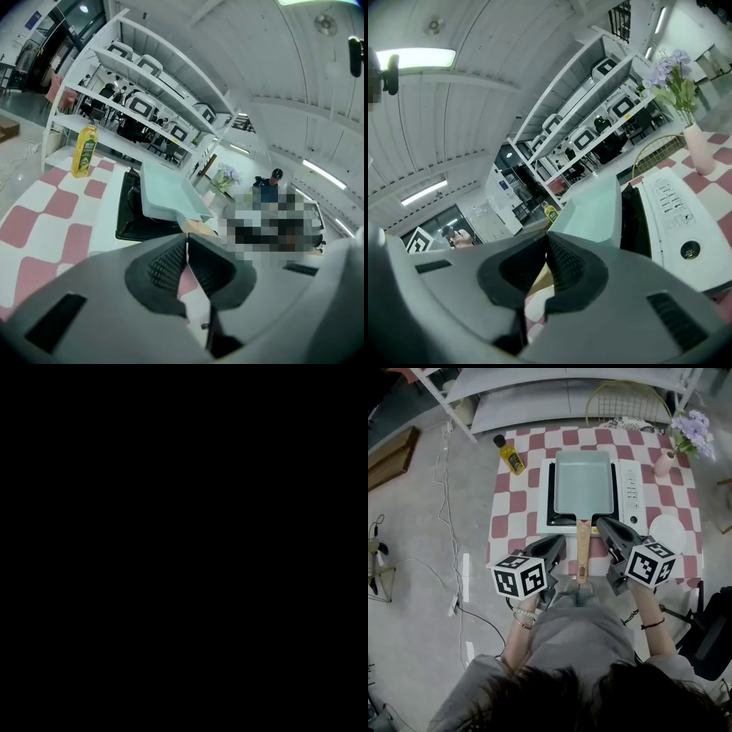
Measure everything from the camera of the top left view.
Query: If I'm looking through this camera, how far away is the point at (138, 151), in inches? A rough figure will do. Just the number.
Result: 53
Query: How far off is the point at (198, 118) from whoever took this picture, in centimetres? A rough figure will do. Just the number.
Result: 119
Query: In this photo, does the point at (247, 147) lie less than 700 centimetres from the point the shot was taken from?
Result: Yep
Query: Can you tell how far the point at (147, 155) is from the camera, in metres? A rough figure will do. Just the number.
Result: 1.43
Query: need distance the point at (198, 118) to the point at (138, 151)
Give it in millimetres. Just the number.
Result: 874
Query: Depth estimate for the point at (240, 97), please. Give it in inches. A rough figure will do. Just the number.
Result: 67
